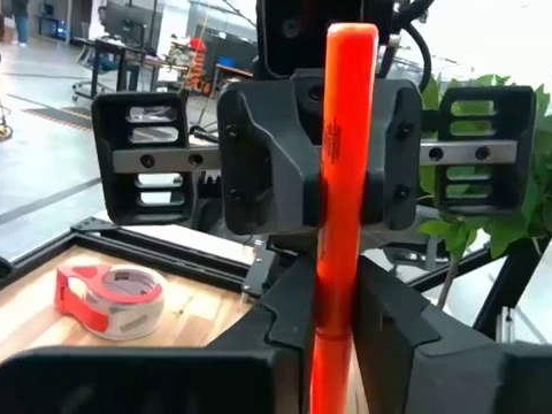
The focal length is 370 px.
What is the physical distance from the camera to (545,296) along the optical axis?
3098mm

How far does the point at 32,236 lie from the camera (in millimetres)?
2281

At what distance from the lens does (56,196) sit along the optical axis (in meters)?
2.820

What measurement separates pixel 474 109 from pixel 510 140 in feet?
0.075

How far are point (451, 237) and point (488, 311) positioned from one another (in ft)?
1.119

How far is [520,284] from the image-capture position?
1.899ft

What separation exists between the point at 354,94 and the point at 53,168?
12.197ft

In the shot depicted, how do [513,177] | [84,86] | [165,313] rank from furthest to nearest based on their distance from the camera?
[84,86] → [165,313] → [513,177]

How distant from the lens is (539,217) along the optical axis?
1.071 feet

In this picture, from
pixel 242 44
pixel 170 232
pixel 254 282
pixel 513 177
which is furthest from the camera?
pixel 242 44

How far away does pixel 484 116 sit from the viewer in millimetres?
166

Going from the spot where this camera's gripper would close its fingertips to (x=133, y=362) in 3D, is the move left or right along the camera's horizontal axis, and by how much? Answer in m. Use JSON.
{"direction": "left", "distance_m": 0.031}

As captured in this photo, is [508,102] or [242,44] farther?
[242,44]

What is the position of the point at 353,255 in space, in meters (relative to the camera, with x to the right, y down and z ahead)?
(0.019, 0.012, 0.092)

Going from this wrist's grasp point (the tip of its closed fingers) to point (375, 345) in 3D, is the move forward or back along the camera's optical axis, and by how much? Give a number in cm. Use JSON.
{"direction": "back", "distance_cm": 3.3}

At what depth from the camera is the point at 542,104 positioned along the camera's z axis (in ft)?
1.075

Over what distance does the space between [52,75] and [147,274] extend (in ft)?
20.694

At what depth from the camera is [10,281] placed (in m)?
0.543

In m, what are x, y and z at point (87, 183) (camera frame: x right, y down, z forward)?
(-1.541, -0.194, 3.173)

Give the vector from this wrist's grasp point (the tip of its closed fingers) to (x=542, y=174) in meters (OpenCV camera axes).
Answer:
(0.220, -0.049, 0.206)

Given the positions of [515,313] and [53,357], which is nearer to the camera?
[53,357]

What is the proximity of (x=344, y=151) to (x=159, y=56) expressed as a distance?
5622mm

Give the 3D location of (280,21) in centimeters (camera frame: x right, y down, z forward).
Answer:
(0.2, -9.2, 18.4)

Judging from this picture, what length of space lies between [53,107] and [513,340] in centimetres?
560.9

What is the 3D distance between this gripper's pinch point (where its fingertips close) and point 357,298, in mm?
19

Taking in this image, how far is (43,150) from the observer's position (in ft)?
11.820

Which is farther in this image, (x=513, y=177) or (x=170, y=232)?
(x=170, y=232)
